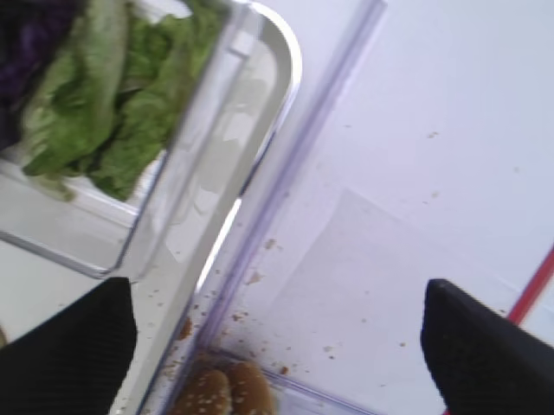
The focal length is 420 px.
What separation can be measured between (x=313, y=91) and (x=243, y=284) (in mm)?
119

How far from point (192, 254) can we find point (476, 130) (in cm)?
17.4

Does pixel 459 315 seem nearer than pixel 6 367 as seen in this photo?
No

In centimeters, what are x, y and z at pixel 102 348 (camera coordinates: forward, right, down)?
(10.0, -4.2, 3.6)

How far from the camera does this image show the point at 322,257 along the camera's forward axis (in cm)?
24.9

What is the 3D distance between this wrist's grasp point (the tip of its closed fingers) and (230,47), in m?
0.110

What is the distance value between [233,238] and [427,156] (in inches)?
4.69

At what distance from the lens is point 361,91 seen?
22.8 centimetres

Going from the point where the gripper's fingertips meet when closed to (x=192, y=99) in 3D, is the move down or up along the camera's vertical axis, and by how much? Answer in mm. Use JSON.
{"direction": "up", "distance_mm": 73}

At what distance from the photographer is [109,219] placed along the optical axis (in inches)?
9.41

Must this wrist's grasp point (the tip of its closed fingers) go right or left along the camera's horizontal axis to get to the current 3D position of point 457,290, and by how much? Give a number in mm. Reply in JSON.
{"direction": "right", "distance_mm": 46}

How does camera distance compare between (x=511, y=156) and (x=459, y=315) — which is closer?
(x=459, y=315)

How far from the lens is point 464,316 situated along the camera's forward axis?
95mm

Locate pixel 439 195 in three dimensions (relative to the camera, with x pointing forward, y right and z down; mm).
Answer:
(242, 91, 1)

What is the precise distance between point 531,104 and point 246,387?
214 mm

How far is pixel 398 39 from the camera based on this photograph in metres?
0.222

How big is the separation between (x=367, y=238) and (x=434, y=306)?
0.447ft

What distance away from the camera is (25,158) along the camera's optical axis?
8.72 inches

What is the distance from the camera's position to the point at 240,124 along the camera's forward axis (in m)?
0.228

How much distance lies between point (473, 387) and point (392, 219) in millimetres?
156

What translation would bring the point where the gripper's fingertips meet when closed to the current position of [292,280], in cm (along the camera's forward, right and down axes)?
(13.3, 0.8, 1.8)

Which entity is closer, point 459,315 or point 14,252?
point 459,315

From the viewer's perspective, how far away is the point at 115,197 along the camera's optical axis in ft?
0.739

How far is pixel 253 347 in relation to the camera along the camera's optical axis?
0.262 metres

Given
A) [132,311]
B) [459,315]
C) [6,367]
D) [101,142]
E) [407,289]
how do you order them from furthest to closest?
[407,289], [101,142], [132,311], [459,315], [6,367]

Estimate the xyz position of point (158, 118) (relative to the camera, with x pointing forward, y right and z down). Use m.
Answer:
(0.208, -0.059, -0.038)

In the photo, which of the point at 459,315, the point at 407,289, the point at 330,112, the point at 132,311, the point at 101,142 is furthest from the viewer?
the point at 407,289
